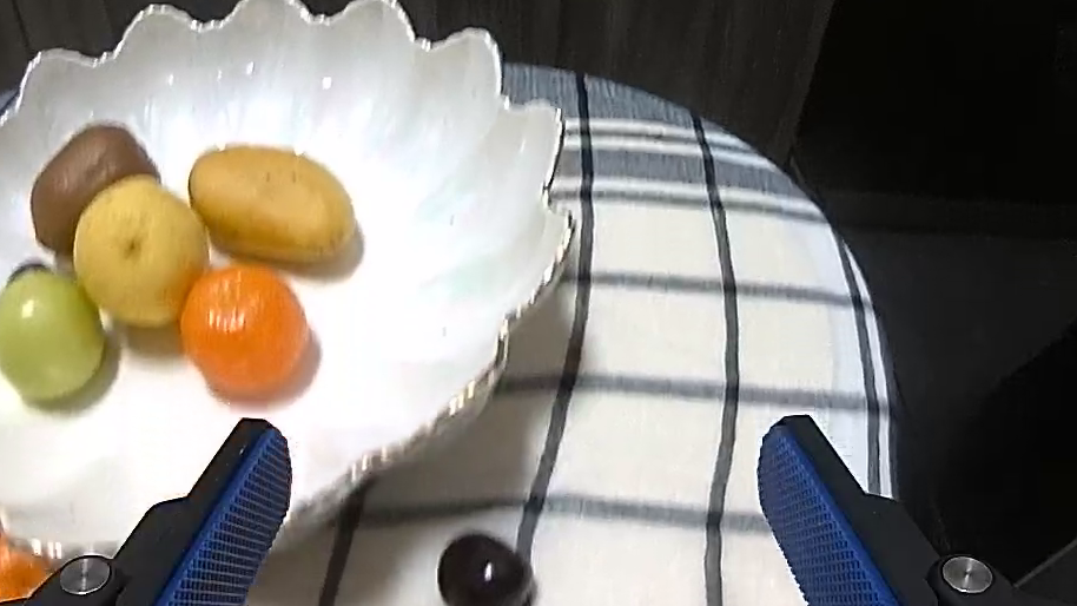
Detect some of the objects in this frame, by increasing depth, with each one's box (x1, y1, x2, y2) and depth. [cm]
- yellow pear: [73, 176, 209, 328]; 22.8 cm
- orange tangerine: [179, 263, 310, 398]; 23.3 cm
- brown kiwi: [29, 124, 158, 255]; 26.8 cm

